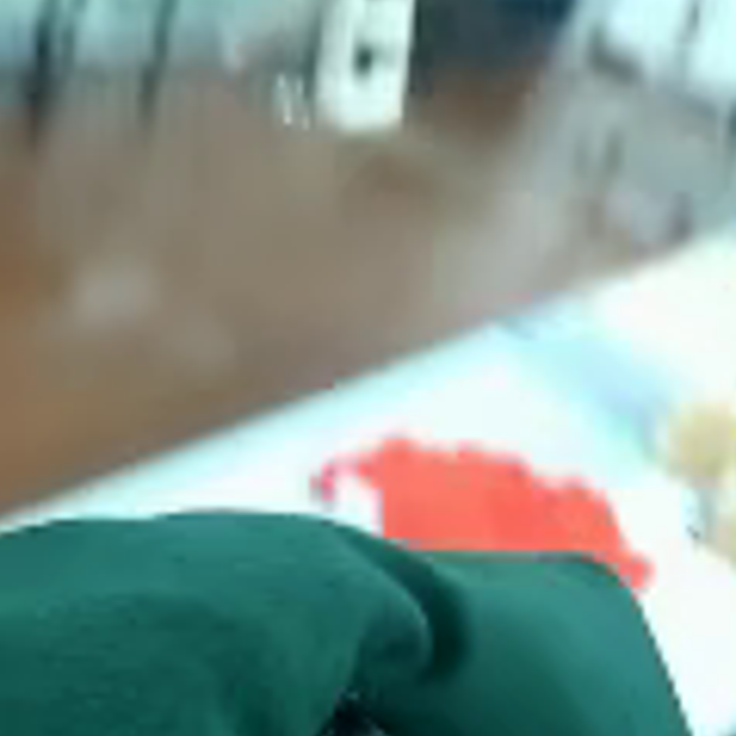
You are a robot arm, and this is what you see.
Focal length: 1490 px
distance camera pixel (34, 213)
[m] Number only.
1.61
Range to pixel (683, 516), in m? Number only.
1.60
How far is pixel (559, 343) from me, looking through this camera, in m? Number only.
1.88
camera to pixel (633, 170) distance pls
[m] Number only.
2.70
